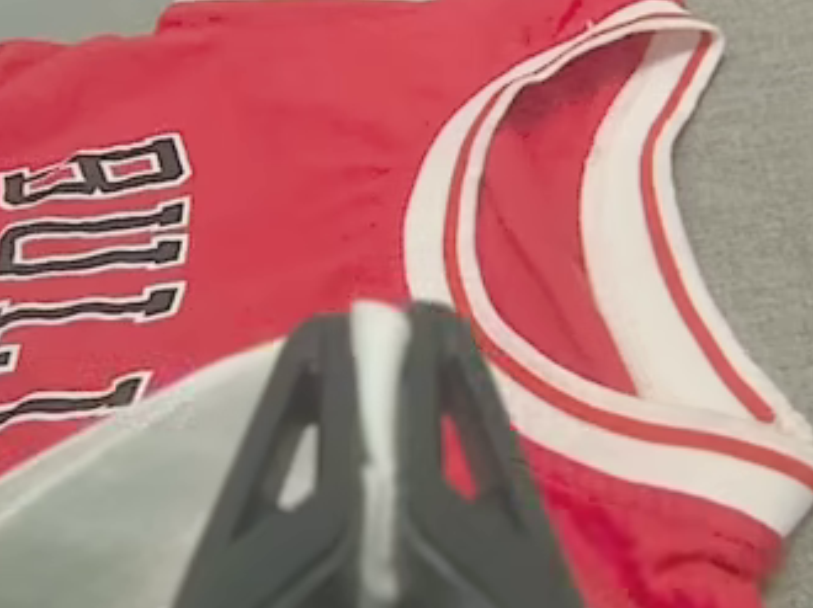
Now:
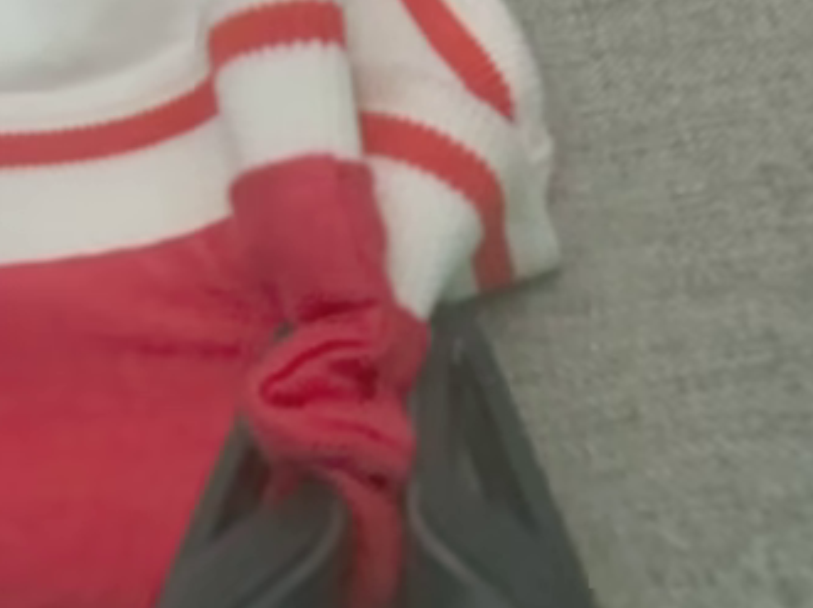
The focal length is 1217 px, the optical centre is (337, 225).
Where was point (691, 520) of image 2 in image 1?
out of view
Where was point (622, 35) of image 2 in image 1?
out of view
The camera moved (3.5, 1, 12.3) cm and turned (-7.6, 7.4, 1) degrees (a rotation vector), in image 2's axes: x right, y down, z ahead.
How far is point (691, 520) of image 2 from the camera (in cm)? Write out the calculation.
In image 1: out of view, so can't triangulate
Estimated depth ≈ 8.9 cm
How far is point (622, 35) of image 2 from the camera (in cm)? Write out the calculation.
In image 1: out of view, so can't triangulate
Estimated depth ≈ 12.0 cm
